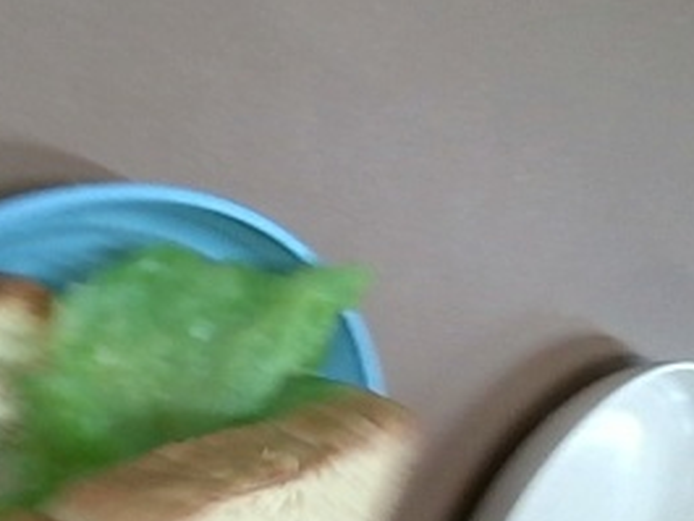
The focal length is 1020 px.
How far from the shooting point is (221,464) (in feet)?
0.593

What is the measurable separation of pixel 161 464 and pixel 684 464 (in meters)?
0.352

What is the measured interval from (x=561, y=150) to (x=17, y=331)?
0.704ft

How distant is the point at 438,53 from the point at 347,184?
0.047m

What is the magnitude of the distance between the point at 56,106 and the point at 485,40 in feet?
0.474

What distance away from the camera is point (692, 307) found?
0.467 meters

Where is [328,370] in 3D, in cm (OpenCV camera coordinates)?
(-0.5, 3.0, 27.3)

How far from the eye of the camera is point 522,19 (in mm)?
328

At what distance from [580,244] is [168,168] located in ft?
0.621

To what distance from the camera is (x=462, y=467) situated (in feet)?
1.245

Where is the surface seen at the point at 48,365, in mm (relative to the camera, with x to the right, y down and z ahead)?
(-65, 23, 215)

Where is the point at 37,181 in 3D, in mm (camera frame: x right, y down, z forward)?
(-70, -18, 227)

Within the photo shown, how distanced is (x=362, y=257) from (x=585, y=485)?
186 mm

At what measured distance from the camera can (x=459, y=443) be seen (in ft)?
1.225

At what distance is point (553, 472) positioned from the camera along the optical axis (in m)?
0.410

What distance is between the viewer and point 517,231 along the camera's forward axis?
0.359m

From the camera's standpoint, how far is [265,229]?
248mm

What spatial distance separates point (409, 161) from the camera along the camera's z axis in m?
0.311
